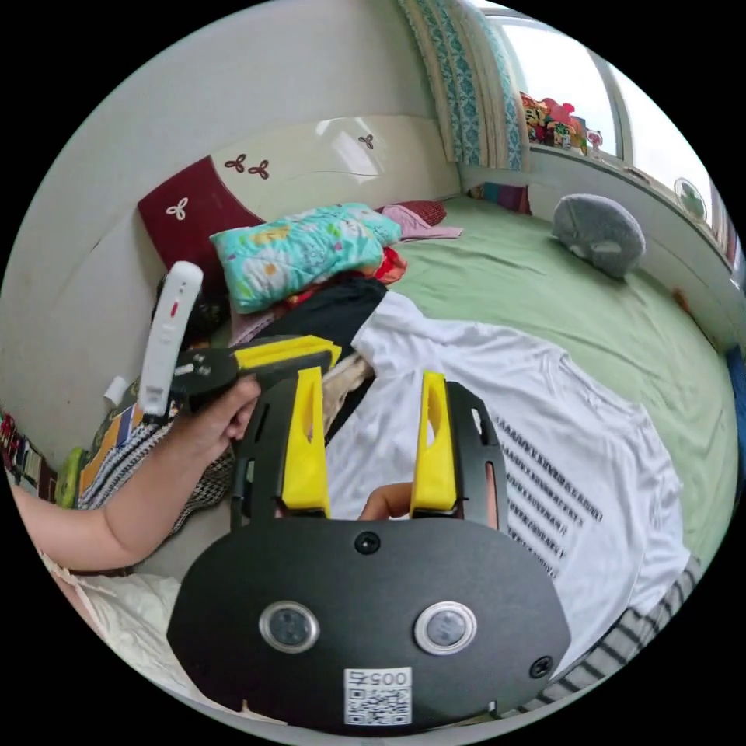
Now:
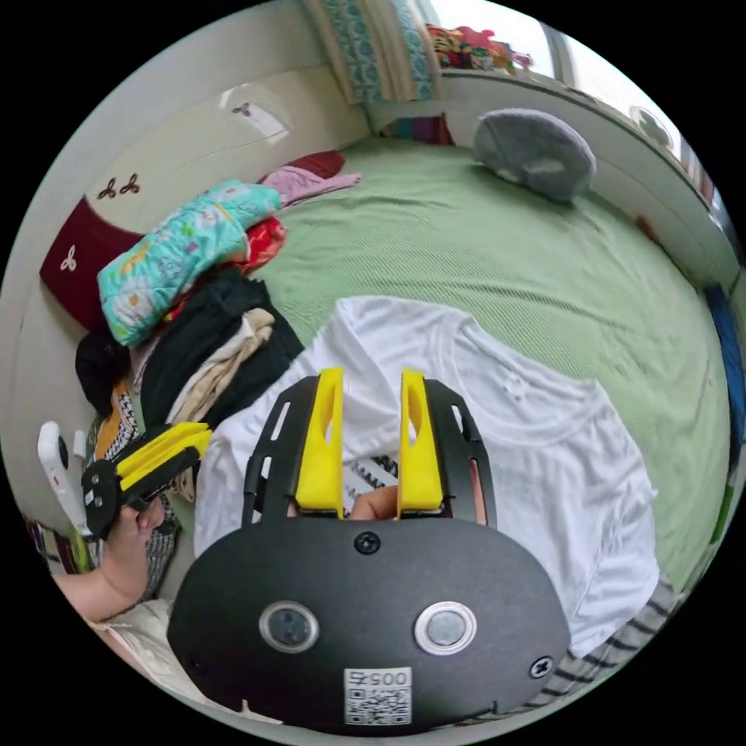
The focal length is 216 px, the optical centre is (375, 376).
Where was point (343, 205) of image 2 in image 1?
[455, 253]
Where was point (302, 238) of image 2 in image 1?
[423, 272]
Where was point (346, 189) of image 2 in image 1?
[451, 240]
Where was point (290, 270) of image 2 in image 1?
[421, 294]
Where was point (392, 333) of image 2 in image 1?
[518, 354]
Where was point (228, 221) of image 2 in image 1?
[369, 238]
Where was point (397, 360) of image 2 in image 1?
[524, 372]
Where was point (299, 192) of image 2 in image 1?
[409, 232]
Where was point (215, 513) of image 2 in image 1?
[337, 481]
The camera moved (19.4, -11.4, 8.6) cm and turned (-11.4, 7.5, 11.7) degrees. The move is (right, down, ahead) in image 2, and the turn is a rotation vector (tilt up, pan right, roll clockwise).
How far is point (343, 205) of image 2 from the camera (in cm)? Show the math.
In image 1: (455, 253)
Lens distortion: too large to triangulate
Estimated depth ≈ 54.0 cm
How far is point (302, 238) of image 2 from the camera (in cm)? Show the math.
In image 1: (423, 272)
Lens distortion: too large to triangulate
Estimated depth ≈ 50.9 cm
